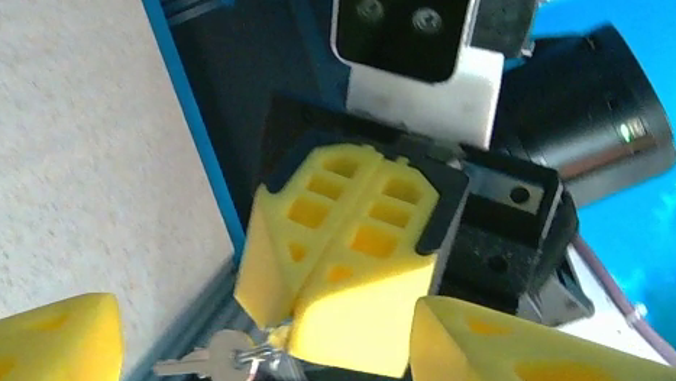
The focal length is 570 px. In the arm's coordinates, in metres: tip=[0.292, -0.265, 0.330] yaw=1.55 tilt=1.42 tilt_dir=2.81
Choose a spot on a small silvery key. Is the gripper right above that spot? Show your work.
Small silvery key: pixel (210, 359)
Where the gripper would land: left of the image
Offset right in the image ≈ 0.043 m
Offset up in the image ≈ 0.013 m
Image right, in the arm's axes = (cos(yaw), sin(yaw)) = (cos(1.55), sin(1.55)) = (0.021, 1.000)
Image up, in the arm's axes = (-sin(yaw), cos(yaw)) = (-1.000, 0.021)
Move = offset right × image right + offset up × image up = 0.043 × (0.021, 1.000) + 0.013 × (-1.000, 0.021) = (-0.012, 0.043) m
New position = tip + move = (0.292, -0.265) + (-0.012, 0.043) = (0.280, -0.222) m
Distance to move = √((-0.012)² + 0.043²) = 0.045 m
Lined up (within 0.02 m)? 0.045 ≥ 0.02, so no
